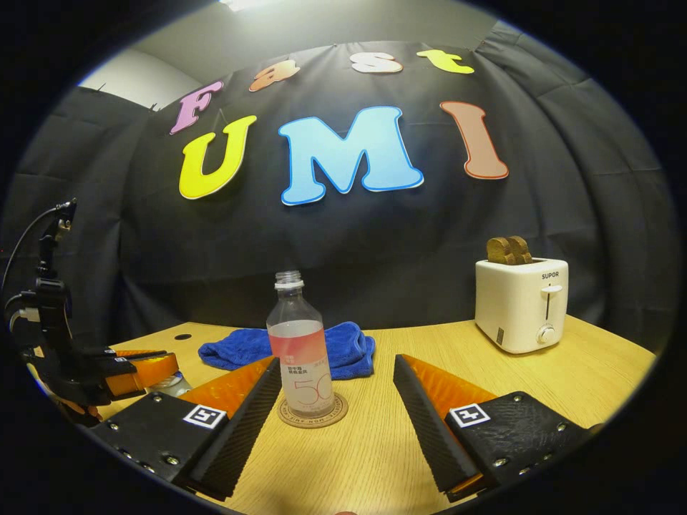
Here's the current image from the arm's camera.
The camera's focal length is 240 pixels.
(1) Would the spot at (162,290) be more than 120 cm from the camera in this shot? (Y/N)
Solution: N.
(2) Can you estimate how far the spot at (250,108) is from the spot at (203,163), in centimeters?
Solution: 28.3 cm.
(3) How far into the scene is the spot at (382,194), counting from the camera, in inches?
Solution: 20.3 in.
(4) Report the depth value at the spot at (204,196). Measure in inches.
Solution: 24.2 in.
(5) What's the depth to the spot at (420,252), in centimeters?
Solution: 50.3 cm.
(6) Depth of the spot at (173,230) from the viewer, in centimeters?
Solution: 64.7 cm.
